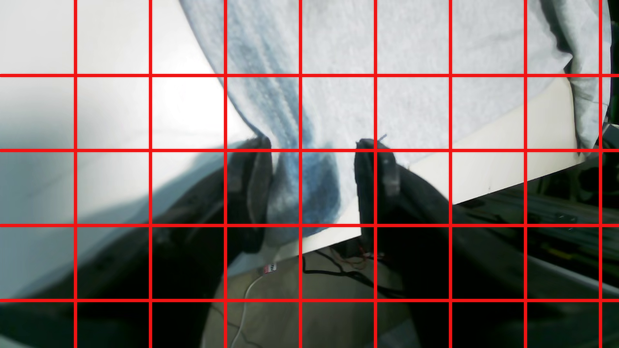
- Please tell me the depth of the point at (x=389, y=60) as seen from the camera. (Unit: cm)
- Maybe 14.1cm.
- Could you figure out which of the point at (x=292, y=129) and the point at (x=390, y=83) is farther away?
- The farther one is the point at (x=390, y=83).
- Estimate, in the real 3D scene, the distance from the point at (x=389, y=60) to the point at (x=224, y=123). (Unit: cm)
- 9.3cm
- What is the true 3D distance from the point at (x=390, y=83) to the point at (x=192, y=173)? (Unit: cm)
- 11.0cm
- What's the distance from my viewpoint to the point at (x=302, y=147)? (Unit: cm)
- Somewhere near 12.1cm.
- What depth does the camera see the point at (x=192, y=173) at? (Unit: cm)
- Looks like 10.9cm.
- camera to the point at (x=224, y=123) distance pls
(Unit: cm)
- Its depth is about 11.2cm.
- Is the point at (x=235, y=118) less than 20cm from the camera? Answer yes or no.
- yes
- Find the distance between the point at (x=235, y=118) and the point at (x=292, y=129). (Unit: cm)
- ~2.5cm
